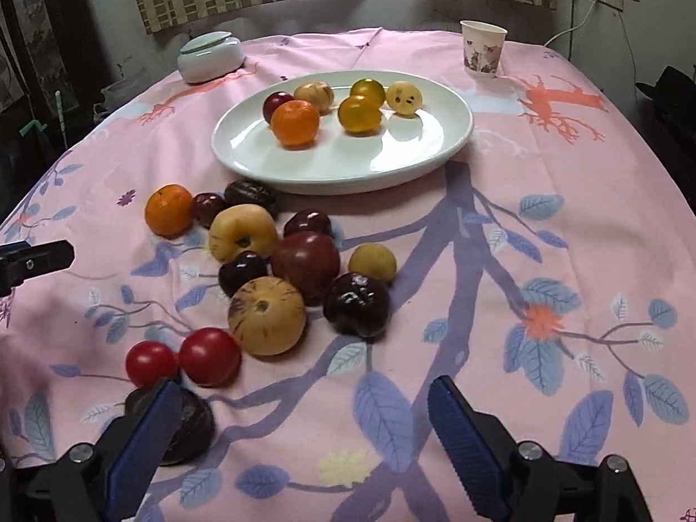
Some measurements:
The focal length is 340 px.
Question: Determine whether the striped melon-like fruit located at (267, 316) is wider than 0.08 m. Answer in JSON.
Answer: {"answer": false}

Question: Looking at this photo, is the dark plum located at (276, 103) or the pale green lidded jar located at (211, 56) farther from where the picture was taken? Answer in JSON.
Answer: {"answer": "pale green lidded jar"}

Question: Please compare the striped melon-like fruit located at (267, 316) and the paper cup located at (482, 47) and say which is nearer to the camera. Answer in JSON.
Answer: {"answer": "striped melon-like fruit"}

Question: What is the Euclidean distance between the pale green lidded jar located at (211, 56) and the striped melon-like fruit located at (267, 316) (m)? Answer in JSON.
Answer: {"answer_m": 0.608}

